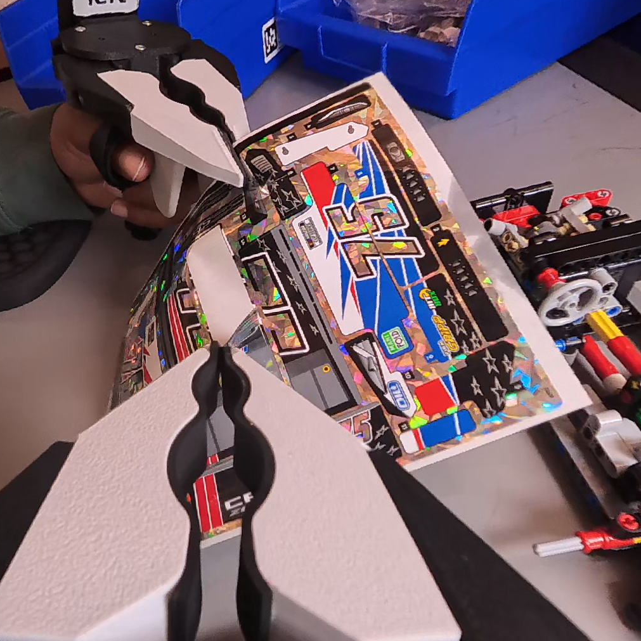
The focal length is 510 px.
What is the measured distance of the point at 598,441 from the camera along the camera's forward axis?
0.216m

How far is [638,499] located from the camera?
0.664 feet

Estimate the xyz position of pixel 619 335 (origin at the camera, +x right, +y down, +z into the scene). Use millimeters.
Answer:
(121, 11, 244)

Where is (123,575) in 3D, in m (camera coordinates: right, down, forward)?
(-0.027, 0.036, 0.063)

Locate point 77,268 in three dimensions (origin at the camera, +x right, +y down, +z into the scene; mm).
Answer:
(-178, -36, 356)

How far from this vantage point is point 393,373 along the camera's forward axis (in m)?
0.194

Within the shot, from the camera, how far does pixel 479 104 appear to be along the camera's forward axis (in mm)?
450

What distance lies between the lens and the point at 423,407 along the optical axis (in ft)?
0.621

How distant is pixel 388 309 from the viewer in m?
0.202

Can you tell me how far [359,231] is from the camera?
214mm

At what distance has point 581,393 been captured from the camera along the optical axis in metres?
0.184

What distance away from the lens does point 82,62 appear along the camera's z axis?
0.889 ft
